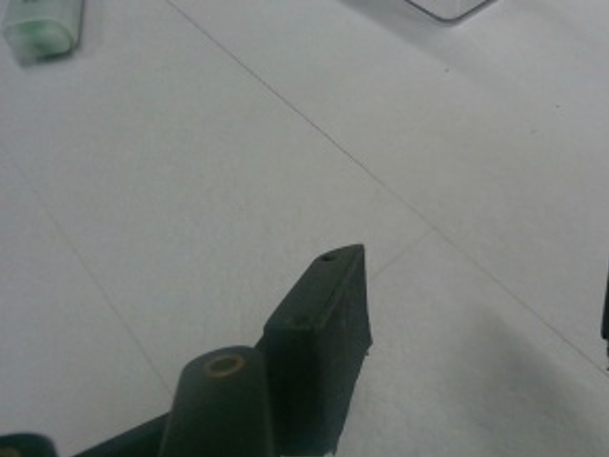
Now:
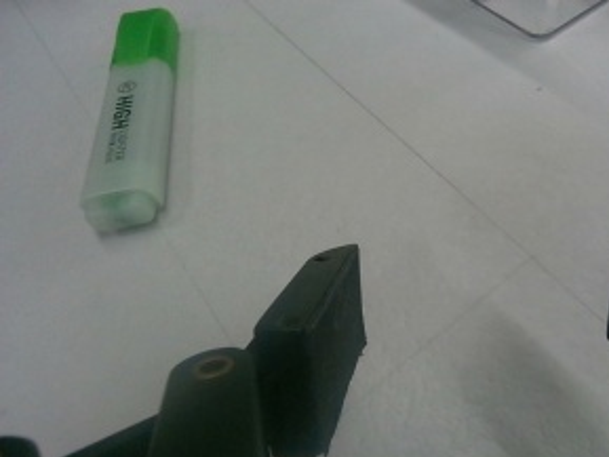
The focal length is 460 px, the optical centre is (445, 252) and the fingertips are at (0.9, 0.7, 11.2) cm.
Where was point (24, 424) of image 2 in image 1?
out of view
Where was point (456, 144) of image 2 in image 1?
[364, 124]
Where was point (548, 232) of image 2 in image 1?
[452, 204]
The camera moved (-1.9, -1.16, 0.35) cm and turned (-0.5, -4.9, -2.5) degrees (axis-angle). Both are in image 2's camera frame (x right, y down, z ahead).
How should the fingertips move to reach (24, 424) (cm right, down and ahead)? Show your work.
In image 1: out of view, so can't triangulate
Depth by eye ≈ 13.5 cm
Right of the camera ≈ -12.5 cm
Down from the camera ≈ 5.1 cm
From the fingertips = (right, down, depth) - fingertips = (-12.5, 5.1, 13.5) - (0.9, 0.7, 11.2) = (-13.4, 4.4, 2.3) cm
Between the fingers? no
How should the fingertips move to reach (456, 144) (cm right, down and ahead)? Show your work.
In image 1: (364, 124)
Lens distortion: small
Corrected for the turn = (364, 124) rotated by (0.5, 4.9, 2.5) degrees = (410, 119)
Parallax in x = 410 - 456 = -46 px
Pixels from centre = 410 - 445 = -35 px
Depth = (focal length * move right - pixels from centre * move ahead) / parallax = (460 * (-1.9) - (-35) * 0.35) / (-46) = (-874 - (-12.25)) / (-46) = -861.75 / (-46) = 18.7 cm
Right of the camera = (x - centre x) * depth / focal length = (456 - 445) * 18.7 / 460 = 0.4 cm
Down from the camera = (y - centre y) * depth / focal length = (144 - 252) * 18.7 / 460 = -4.4 cm
From the fingertips = (right, down, depth) - fingertips = (0.4, -4.4, 18.7) - (0.9, 0.7, 11.2) = (-0.5, -5.1, 7.5) cm
Between the fingers? no
